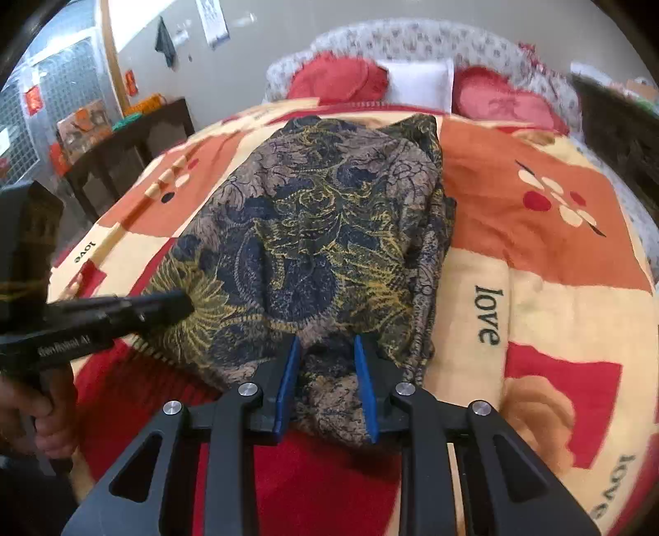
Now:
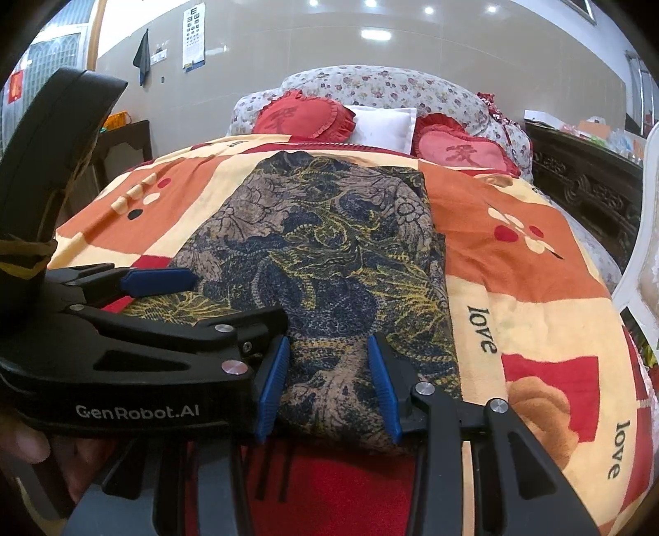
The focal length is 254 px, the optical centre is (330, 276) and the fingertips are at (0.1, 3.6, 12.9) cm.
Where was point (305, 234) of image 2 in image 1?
[293, 201]
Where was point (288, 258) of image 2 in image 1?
[269, 233]
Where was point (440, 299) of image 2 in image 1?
[423, 283]
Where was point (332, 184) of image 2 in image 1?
[334, 149]
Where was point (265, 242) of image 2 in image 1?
[255, 207]
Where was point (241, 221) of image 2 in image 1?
[241, 185]
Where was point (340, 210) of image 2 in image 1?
[335, 181]
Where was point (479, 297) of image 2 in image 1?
[494, 274]
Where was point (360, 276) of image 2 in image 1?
[329, 252]
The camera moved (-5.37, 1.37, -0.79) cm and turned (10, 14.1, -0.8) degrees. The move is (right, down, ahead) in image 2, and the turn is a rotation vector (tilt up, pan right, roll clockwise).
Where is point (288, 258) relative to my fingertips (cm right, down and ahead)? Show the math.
In image 1: (269, 233)
Lens distortion: small
With the camera's turn undone = (269, 233) rotated by (-10, -14.1, 0.8) degrees = (199, 275)
Disparity in x = 199 - 288 = -89 px
Pixels from centre = 199 - 330 = -131 px
Depth = (focal length * move right - pixels from centre * move ahead) / disparity = (254 * (-5.37) - (-131) * (-0.79)) / (-89) = (-1363.98 - 103.49) / (-89) = -1467.47 / (-89) = 16.5 cm
Right of the camera = (x - centre x) * depth / focal length = (288 - 330) * 16.5 / 254 = -2.7 cm
Down from the camera = (y - centre y) * depth / focal length = (258 - 276) * 16.5 / 254 = -1.2 cm
From the fingertips = (right, down, depth) - fingertips = (-2.7, -1.2, 16.5) - (0.1, 3.6, 12.9) = (-2.8, -4.8, 3.6) cm
Between the fingers? no
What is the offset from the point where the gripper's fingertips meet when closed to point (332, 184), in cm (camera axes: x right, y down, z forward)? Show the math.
In image 1: (334, 149)
Lens distortion: small
With the camera's turn undone = (334, 149) rotated by (-10, -14.1, 0.8) degrees = (274, 198)
Disparity in x = 274 - 332 = -58 px
Pixels from centre = 274 - 330 = -56 px
Depth = (focal length * move right - pixels from centre * move ahead) / disparity = (254 * (-5.37) - (-56) * (-0.79)) / (-58) = (-1363.98 - 44.24) / (-58) = -1408.22 / (-58) = 24.3 cm
Right of the camera ≈ 0.2 cm
Down from the camera ≈ -9.2 cm
From the fingertips = (right, down, depth) - fingertips = (0.2, -9.2, 24.3) - (0.1, 3.6, 12.9) = (0.1, -12.8, 11.4) cm
Between the fingers? no
